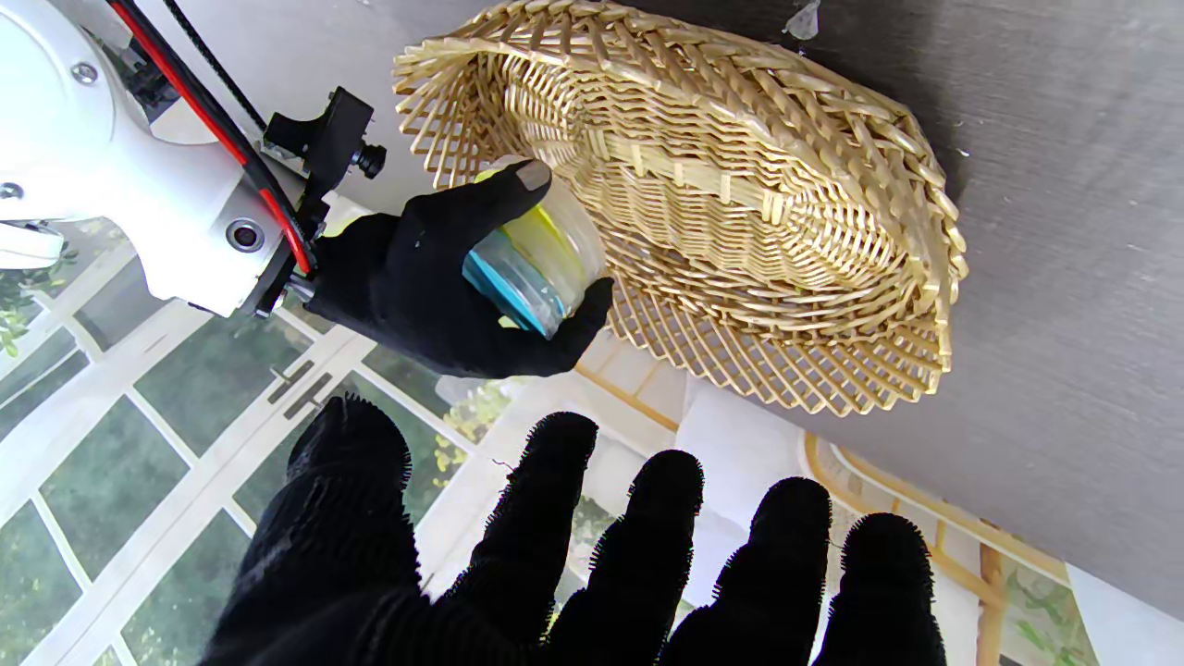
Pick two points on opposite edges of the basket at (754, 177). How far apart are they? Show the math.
Actual span ≈ 24.7 cm
Edge pixels: (405, 53), (948, 311)
Span in pixels = sqrt((948 - 405)^2 + (311 - 53)^2) = 601 px
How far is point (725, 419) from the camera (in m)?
0.551
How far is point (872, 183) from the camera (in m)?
0.152
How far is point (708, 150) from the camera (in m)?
0.257
